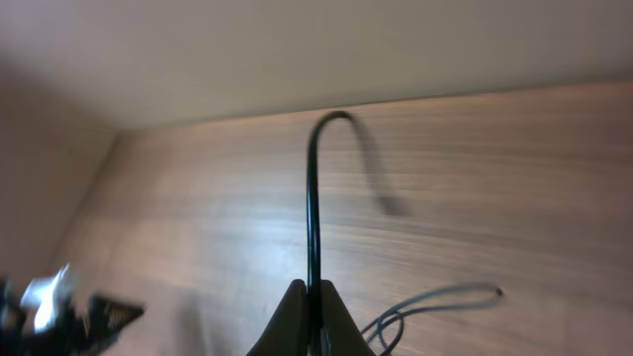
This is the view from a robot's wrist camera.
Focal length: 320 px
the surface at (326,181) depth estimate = 0.553 meters.
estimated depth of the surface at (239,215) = 0.610 meters.
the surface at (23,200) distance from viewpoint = 0.812 meters.
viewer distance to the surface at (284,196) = 0.581 meters.
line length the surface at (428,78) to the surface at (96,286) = 0.807 meters.
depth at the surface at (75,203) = 0.909 meters.
